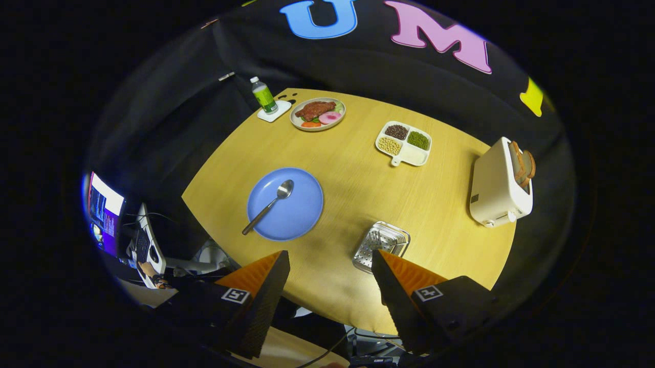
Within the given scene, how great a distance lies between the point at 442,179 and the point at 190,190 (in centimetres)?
85.5

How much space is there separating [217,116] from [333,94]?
0.725 m

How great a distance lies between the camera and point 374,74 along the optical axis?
1.637ft

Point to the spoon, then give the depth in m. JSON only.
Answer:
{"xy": [269, 206], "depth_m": 0.389}

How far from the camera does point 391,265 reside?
0.363 feet

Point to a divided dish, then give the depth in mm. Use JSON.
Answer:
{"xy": [404, 143], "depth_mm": 424}

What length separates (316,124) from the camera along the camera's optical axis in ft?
1.682

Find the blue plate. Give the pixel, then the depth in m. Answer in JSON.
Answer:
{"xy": [302, 214], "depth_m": 0.379}

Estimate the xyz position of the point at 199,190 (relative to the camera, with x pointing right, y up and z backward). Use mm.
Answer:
(-477, 2, -472)

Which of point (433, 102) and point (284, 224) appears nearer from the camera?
point (284, 224)

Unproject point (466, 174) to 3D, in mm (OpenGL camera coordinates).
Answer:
(399, 57, -375)

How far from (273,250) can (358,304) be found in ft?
0.788

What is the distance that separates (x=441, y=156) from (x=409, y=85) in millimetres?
362

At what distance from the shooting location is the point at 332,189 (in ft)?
1.337

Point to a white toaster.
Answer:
[500,185]

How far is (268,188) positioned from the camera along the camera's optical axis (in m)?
0.421

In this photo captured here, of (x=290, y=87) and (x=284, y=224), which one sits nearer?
(x=284, y=224)

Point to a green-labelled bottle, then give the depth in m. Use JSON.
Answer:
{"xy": [264, 95], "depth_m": 0.498}

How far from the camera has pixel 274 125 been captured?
56.2cm

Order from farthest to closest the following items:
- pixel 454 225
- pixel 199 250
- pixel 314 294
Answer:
1. pixel 199 250
2. pixel 454 225
3. pixel 314 294

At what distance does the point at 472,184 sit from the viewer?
1.083 feet

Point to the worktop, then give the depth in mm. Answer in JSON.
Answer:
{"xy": [358, 204], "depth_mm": 381}

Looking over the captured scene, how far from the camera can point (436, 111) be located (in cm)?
52.7
